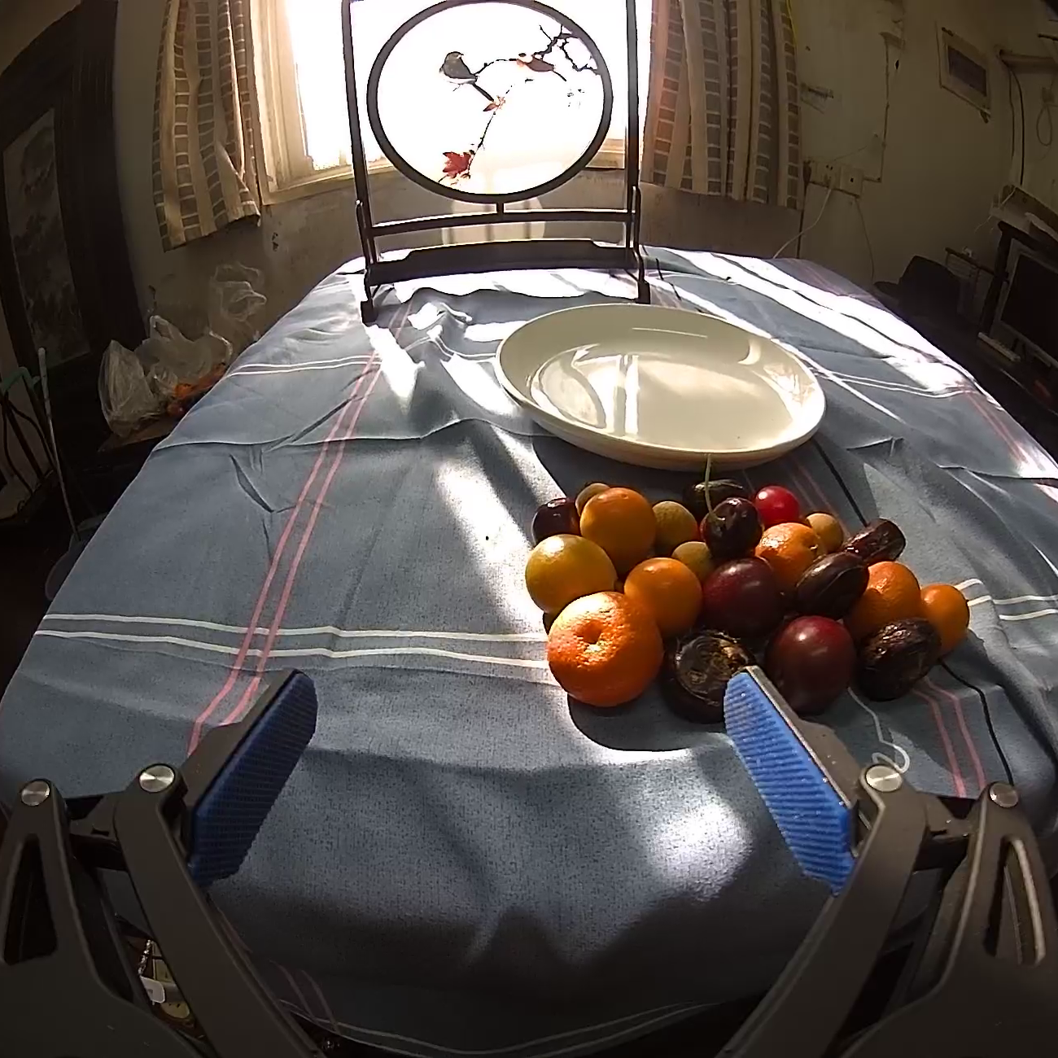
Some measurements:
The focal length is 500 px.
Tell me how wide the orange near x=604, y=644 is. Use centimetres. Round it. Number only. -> 4
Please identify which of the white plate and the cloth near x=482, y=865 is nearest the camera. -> cloth
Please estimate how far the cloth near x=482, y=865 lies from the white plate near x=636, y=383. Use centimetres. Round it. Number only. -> 35
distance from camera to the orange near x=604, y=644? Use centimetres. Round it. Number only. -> 18
